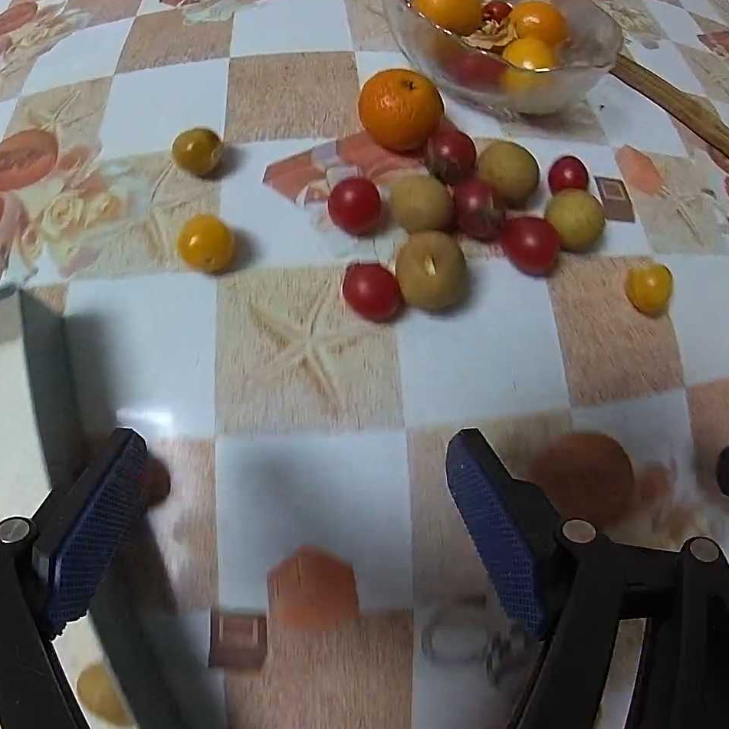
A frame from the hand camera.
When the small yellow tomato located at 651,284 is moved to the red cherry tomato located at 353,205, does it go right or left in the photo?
left
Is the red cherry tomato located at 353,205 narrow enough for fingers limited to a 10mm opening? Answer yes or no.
No
